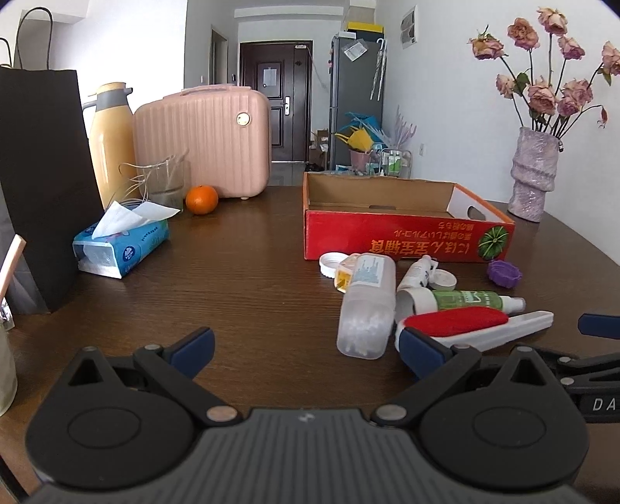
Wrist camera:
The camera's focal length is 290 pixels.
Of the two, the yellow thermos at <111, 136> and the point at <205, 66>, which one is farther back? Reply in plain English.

Of the pair the yellow thermos at <111, 136> and the point at <205, 66>, the one farther out is the point at <205, 66>.

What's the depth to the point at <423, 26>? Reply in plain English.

In camera coordinates, the point at <423, 26> has a depth of 145.8 cm.

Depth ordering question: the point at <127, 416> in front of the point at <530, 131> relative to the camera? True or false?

true

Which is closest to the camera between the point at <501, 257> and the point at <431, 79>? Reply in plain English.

Checking the point at <501, 257> against the point at <431, 79>, the one with less depth is the point at <501, 257>.

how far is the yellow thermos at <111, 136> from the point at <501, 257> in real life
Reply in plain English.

Between the point at <501, 257> and the yellow thermos at <111, 136>, the distance is 81.7 cm.

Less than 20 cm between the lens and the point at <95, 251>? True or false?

false

